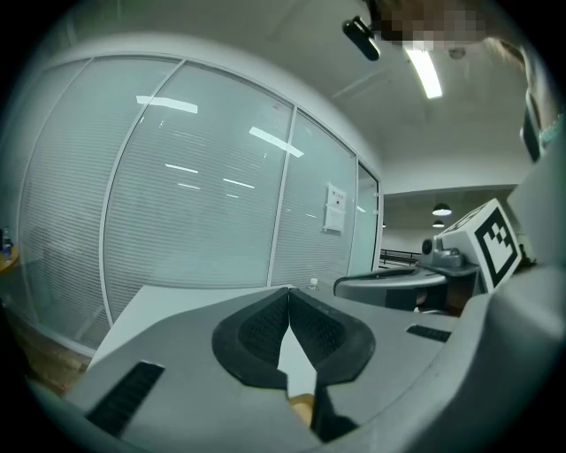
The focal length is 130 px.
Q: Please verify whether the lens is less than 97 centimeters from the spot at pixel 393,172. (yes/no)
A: no
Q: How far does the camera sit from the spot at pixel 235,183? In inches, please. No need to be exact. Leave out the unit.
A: 32
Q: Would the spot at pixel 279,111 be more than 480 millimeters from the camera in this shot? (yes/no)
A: yes
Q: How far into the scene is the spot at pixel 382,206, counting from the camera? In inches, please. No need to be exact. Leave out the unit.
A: 84
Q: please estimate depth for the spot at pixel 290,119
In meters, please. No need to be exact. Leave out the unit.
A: 1.03
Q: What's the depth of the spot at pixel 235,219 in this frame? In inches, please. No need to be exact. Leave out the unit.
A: 32
